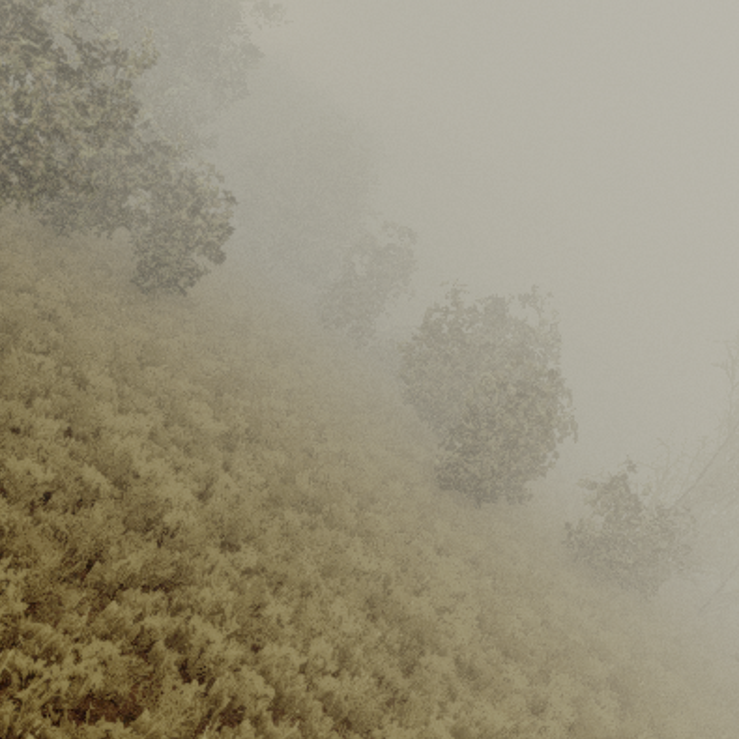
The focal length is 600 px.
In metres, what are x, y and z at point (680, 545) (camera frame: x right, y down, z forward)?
(10.55, 6.01, 19.68)

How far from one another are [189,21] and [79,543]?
91.8 feet

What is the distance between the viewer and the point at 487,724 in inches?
295

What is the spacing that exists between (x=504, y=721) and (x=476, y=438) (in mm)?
10456

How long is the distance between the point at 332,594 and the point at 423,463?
1223cm

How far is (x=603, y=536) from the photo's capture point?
18643 mm

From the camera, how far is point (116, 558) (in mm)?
6500

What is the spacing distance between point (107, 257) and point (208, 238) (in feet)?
13.6

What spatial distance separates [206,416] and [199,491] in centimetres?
247

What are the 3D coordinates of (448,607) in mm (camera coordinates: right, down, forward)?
(1375, 4154, 10062)

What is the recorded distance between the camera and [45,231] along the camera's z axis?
1770 cm

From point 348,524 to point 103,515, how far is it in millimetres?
4925

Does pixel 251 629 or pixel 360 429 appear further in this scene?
pixel 360 429

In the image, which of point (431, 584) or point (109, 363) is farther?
point (109, 363)

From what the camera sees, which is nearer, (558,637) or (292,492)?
(292,492)

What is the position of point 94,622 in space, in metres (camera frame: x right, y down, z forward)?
(-2.73, 2.53, 5.82)

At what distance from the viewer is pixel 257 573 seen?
27.6 ft

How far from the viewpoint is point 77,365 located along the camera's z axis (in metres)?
10.6

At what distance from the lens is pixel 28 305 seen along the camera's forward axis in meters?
11.7

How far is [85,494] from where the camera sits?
771cm

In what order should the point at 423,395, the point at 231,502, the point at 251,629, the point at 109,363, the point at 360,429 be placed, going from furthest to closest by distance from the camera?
the point at 423,395 > the point at 360,429 > the point at 109,363 > the point at 231,502 > the point at 251,629

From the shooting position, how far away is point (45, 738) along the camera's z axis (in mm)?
4513

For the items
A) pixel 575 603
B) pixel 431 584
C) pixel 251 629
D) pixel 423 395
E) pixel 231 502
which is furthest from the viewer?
pixel 423 395
